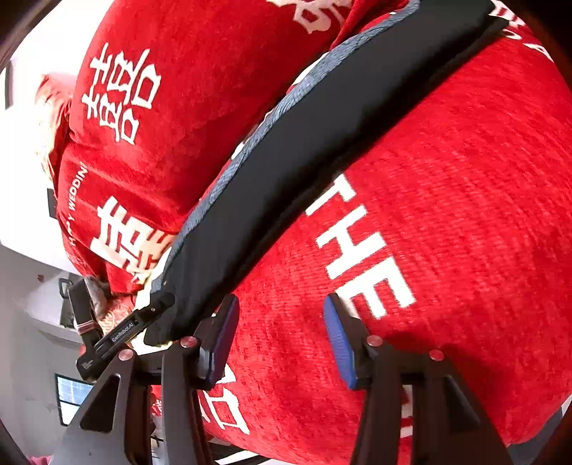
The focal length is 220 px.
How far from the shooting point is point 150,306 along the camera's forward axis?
0.230 m

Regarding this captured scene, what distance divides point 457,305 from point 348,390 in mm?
75

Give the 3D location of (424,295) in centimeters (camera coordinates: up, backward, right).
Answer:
(-2.4, -8.5, 6.7)

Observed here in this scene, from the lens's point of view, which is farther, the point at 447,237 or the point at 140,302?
the point at 140,302

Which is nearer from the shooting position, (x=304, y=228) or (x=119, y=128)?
(x=304, y=228)

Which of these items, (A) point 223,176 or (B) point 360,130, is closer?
(B) point 360,130

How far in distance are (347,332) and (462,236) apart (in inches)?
2.74

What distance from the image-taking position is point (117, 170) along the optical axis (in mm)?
456

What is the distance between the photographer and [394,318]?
0.094 meters

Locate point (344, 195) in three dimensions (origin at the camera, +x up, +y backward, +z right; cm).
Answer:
(3.2, -13.9, 4.2)

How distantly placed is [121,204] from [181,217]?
20.9 centimetres

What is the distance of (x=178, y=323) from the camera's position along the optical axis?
258 mm

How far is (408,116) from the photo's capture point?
0.111m

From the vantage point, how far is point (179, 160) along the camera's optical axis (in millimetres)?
420

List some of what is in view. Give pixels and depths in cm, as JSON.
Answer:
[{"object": "red bed cover", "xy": [464, 214], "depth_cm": 7.6}]

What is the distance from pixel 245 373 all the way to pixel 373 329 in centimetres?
12.7

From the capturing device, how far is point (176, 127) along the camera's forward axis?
1.191 feet

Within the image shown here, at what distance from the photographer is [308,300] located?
0.458 ft
